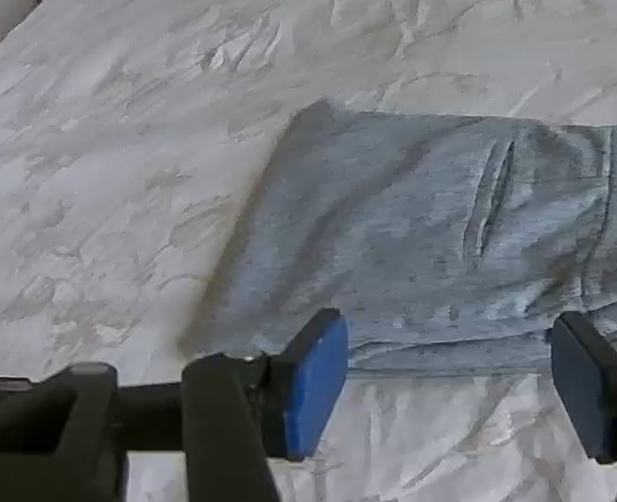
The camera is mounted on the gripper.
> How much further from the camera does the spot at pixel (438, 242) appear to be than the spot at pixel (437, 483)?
The spot at pixel (438, 242) is 8.5 centimeters farther back.
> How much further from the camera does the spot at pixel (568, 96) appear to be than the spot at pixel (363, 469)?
The spot at pixel (568, 96) is 13.8 centimeters farther back.
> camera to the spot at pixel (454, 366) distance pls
The camera is 41.4 centimeters from the spot at pixel (454, 366).
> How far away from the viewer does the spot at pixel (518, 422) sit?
Roughly 37.6 centimeters from the viewpoint.
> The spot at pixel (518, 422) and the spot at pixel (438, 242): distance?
I'd say 13.7 centimeters.
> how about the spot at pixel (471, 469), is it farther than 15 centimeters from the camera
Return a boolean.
True
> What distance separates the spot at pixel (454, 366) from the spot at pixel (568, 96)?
Somewhere around 26.7 centimeters.
